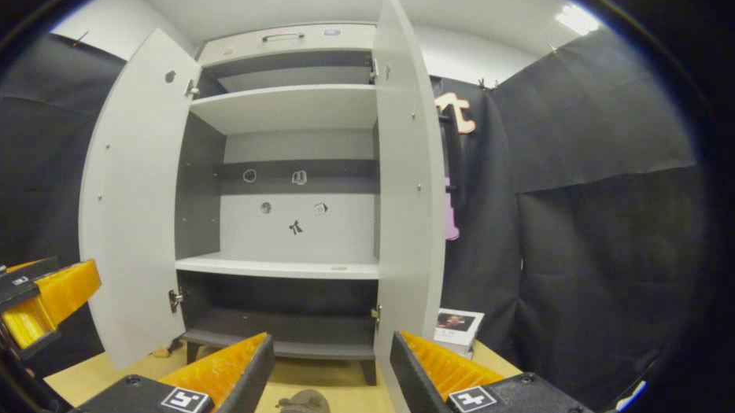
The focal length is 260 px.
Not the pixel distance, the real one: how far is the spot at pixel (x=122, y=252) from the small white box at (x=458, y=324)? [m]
Estimated: 0.847 metres.
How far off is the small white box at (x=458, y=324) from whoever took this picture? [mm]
The camera is 639 millimetres from the small white box at (x=458, y=324).
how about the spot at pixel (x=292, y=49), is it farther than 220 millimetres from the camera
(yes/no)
Yes
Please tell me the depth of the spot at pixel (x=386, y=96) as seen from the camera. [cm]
Estimated at 41.8 centimetres.
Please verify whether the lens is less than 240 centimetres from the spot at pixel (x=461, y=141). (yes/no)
Yes
